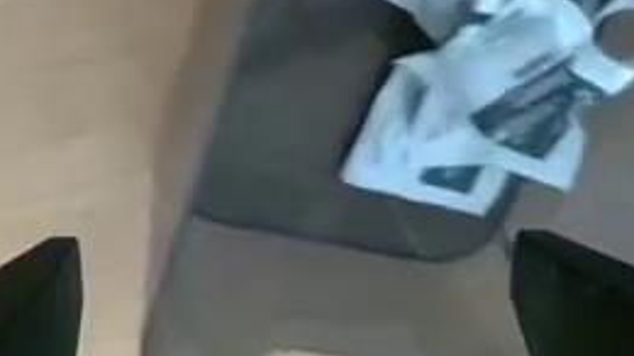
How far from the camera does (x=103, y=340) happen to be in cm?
26.6

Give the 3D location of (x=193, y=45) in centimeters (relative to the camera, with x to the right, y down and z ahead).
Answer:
(-3.6, -3.8, 22.4)

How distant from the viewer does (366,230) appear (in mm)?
270

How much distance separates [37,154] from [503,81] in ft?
0.46

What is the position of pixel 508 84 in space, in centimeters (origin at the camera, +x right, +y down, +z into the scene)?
(5.5, -2.8, 23.6)

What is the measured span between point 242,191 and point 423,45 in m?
0.07

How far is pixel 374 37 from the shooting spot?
23.6 cm

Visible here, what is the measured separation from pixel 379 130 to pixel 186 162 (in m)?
0.06

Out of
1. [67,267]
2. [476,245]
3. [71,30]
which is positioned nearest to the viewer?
[67,267]

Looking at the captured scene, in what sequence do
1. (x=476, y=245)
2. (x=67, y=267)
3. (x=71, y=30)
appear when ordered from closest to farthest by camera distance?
(x=67, y=267)
(x=71, y=30)
(x=476, y=245)

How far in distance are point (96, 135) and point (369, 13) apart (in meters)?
0.09

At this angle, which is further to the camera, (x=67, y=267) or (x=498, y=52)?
(x=498, y=52)

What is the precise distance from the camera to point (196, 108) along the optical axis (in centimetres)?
23.3

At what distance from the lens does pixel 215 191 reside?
0.816ft

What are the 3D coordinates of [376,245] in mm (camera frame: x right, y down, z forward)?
(19, 22, 274)

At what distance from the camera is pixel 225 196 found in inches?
9.86

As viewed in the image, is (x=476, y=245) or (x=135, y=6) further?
(x=476, y=245)

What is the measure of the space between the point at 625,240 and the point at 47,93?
209 millimetres

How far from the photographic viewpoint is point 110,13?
213 millimetres

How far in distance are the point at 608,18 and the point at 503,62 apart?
0.04 meters

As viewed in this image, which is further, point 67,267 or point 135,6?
point 135,6

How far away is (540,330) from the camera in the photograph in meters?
0.10

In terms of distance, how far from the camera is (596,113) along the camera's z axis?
0.885 ft
